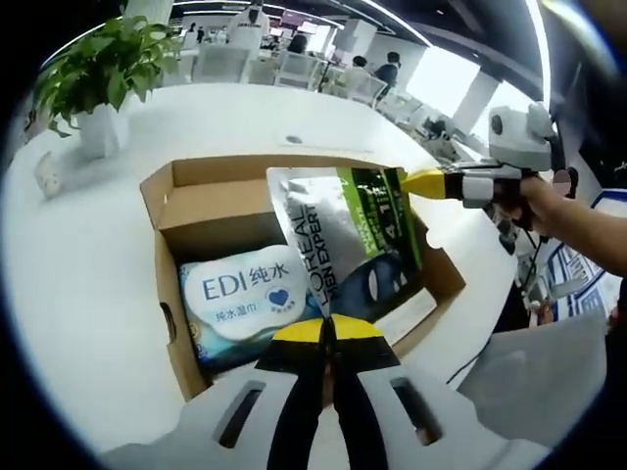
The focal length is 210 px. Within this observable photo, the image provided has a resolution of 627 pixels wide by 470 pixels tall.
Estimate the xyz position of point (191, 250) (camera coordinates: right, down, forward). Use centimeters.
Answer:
(-11.8, 2.0, 15.8)

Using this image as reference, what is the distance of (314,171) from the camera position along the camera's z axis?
5.48 inches

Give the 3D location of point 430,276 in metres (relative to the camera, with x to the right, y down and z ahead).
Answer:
(0.141, 0.065, 0.243)

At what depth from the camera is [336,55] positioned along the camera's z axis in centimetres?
272.0

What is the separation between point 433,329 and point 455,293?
8.6 cm

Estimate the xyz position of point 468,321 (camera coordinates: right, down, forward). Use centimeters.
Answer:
(26.3, 17.1, 28.0)

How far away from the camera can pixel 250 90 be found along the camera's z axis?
674 mm

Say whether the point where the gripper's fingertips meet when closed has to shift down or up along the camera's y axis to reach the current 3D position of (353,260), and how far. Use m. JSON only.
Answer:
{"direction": "up", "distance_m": 0.027}

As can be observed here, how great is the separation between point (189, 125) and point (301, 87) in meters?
2.576

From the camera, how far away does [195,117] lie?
1.380ft

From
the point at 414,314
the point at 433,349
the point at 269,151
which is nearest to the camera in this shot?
the point at 414,314

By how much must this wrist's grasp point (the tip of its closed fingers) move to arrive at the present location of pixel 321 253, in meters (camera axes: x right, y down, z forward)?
(0.002, -0.035, 0.001)

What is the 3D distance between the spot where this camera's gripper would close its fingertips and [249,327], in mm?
59

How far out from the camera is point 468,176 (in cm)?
15.5

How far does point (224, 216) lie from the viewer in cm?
15.8

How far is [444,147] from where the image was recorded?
11.757ft

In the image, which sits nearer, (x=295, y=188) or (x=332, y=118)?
(x=295, y=188)

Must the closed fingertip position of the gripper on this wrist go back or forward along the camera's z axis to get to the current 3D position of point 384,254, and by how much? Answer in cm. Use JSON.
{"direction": "forward", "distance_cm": 4.7}

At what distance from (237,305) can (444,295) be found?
0.773 ft

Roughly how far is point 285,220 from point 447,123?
16.417ft

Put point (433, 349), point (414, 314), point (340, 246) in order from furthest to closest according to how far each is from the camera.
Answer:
point (433, 349), point (414, 314), point (340, 246)

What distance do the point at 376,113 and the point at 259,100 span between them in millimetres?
702

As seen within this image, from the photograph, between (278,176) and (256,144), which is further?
(256,144)

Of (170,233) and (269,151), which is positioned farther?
(269,151)

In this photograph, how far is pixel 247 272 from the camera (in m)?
0.162

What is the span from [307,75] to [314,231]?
117.25 inches

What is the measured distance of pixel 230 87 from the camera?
2.153ft
